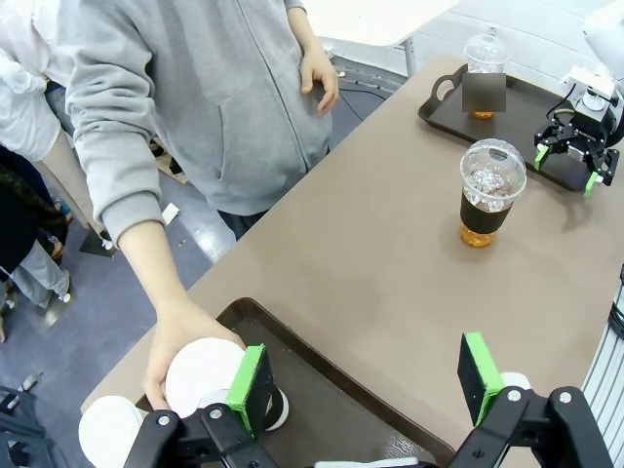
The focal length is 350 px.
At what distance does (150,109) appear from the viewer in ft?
1.431

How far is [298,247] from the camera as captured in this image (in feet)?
1.920

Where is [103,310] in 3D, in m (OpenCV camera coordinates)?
(-1.183, 0.405, 1.744)

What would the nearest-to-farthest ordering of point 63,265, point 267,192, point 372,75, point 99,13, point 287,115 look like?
point 99,13 < point 287,115 < point 267,192 < point 63,265 < point 372,75

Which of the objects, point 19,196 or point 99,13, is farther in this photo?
point 19,196

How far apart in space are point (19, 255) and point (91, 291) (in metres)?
0.517

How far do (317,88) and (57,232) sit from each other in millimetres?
2369

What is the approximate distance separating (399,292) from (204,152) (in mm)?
407

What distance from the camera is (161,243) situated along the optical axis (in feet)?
1.348

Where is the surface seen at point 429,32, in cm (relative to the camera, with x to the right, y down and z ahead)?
(71.5, -125.6, 181.4)

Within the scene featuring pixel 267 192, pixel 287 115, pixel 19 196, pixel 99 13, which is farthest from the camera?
pixel 19 196

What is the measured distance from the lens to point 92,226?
2.079 m

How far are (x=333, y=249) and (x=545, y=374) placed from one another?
0.378 metres

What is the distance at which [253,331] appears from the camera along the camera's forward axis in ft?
1.691

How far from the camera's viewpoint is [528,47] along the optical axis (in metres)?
1.405

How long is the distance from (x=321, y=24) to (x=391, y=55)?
1403 mm

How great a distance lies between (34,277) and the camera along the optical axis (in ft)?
5.402

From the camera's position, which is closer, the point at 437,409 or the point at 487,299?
the point at 437,409

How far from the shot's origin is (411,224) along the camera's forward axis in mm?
563

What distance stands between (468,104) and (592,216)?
331mm

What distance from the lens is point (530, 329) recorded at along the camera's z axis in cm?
42.3

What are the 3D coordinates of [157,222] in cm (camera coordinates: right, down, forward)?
(-19.6, -2.1, 42.0)
